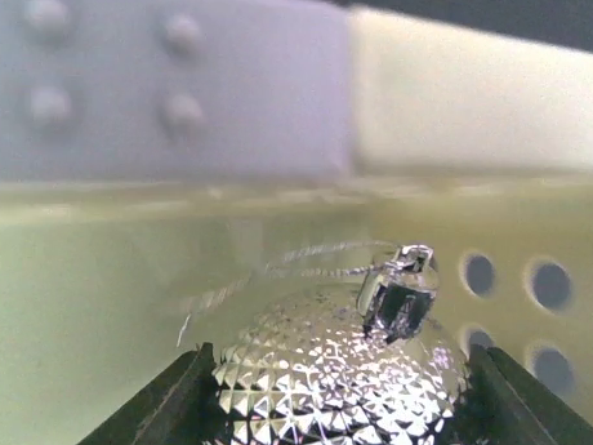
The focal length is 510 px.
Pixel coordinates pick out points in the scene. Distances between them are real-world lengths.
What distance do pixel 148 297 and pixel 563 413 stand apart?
0.262 feet

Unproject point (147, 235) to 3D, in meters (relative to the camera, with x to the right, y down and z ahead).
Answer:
(-0.031, 0.003, 0.107)

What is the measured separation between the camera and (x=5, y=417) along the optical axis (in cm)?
9.8

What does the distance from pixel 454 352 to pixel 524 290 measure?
0.02 meters

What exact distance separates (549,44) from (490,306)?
0.12 meters

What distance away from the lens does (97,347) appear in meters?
0.10

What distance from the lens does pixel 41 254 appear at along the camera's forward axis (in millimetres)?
99

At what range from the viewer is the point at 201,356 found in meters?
0.09

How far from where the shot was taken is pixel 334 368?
0.251 feet

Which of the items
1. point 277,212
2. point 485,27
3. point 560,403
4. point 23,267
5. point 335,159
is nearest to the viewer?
point 335,159

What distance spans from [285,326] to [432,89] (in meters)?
0.05

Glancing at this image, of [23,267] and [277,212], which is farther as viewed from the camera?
[277,212]

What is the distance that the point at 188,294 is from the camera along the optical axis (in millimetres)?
112

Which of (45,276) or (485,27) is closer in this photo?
(45,276)

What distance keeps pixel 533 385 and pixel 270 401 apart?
0.128 ft

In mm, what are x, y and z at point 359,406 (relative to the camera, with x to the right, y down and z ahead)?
(9, 27, 73)

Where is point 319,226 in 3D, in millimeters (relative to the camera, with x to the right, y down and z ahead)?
(6, 1, 126)

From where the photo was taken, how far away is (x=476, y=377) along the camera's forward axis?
0.09m

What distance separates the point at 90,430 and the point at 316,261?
0.06 meters

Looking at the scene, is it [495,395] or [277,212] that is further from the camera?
[277,212]

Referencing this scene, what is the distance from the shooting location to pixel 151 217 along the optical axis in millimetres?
107

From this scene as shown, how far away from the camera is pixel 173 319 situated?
11.1cm

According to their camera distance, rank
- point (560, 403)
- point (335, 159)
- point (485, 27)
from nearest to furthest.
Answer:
point (335, 159) → point (560, 403) → point (485, 27)
